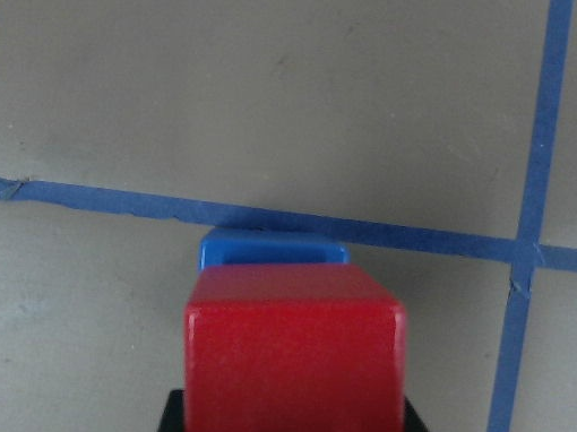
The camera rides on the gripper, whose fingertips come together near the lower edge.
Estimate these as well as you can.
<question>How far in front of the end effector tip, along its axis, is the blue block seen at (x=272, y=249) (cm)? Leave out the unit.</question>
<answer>2</answer>
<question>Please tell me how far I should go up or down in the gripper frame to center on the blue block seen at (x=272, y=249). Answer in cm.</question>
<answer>5 up</answer>
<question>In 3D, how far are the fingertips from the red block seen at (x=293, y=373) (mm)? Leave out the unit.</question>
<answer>50</answer>
